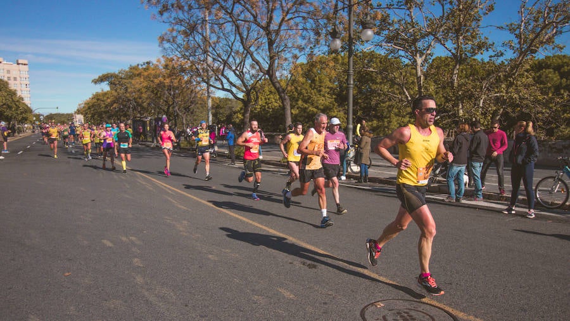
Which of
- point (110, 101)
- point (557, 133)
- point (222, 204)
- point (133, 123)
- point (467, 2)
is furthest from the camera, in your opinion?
point (110, 101)

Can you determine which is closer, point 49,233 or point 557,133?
point 49,233

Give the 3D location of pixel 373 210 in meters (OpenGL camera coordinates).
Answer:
(1.78, -1.01, -8.33)

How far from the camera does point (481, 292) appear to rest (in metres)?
4.11

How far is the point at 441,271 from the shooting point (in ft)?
15.5

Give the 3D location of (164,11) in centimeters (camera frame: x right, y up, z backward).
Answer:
(-607, 751, -2095)

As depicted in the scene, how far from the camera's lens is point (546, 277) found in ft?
14.8

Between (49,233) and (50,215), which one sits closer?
(49,233)

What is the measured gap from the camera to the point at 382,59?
19172 mm

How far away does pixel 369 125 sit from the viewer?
141ft

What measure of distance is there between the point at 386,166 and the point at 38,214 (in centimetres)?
1343

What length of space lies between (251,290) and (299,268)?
0.85 metres

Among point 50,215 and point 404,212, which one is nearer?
point 404,212

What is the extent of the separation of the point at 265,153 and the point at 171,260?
22.8m

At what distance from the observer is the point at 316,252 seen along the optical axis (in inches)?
214

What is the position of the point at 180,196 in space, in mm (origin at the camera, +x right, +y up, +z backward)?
(-2490, -865, -9844)

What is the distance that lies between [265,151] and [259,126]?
2673cm

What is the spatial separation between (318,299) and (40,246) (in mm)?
4047

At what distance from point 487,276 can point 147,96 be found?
43250mm

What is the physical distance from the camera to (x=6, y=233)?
251 inches

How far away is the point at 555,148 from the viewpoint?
1792cm

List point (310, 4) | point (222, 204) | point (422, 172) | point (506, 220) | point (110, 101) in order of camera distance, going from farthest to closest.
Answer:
point (110, 101) → point (310, 4) → point (222, 204) → point (506, 220) → point (422, 172)

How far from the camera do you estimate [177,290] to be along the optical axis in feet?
13.5
